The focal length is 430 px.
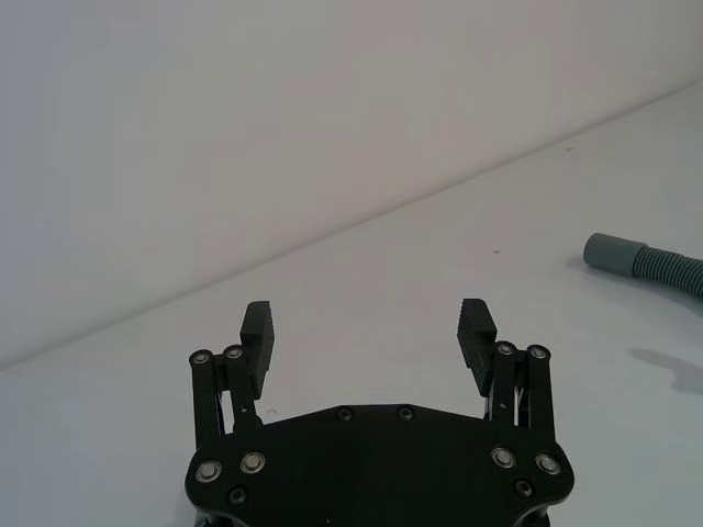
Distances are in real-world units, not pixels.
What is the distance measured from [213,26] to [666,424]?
42.0 cm

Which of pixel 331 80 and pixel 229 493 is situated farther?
pixel 331 80

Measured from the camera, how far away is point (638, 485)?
203 mm

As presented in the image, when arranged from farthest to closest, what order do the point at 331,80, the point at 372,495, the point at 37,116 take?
the point at 331,80, the point at 37,116, the point at 372,495

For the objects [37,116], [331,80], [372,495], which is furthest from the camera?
[331,80]

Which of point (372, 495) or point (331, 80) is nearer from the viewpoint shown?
point (372, 495)

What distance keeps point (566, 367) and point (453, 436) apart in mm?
196

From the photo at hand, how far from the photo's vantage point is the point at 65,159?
0.344 m

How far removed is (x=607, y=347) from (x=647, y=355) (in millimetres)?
21

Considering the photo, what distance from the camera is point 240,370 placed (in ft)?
0.478

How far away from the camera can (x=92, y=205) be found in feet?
1.206

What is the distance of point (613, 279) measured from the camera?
0.323 metres

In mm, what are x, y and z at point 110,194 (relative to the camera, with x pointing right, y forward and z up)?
(-208, 371, 60)

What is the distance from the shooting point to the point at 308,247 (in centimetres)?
47.7

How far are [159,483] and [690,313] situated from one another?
350 mm

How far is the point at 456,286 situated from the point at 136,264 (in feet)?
0.971

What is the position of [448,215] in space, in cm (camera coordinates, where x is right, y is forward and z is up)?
(10.9, 47.8, 5.4)

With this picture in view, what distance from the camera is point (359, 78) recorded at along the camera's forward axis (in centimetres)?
43.2

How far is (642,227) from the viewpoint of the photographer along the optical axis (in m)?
0.369

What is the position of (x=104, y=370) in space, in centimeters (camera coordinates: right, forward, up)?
(-20.0, 34.8, -8.6)

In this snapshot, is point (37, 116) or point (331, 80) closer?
point (37, 116)

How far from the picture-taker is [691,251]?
328 millimetres
